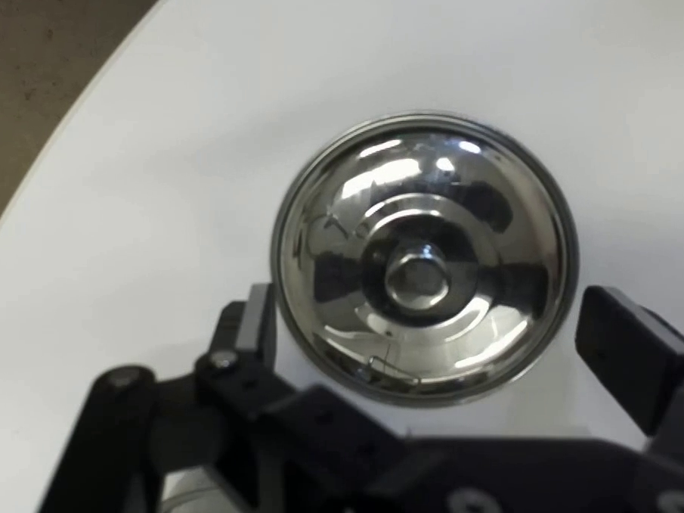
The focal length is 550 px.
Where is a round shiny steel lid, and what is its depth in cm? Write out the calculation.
Position in the image: (426, 234)
Edges: (289, 191), (558, 326)
Span in pixels = sqrt((558 - 289)^2 + (326 - 191)^2) = 301 px
True span: about 9.7 cm
Distance = focal length * true span / span in pixels = 550 * 9.7 / 301 = 17.7 cm
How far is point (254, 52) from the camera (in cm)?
18.0
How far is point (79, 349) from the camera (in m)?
0.21
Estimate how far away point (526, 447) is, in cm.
9.4
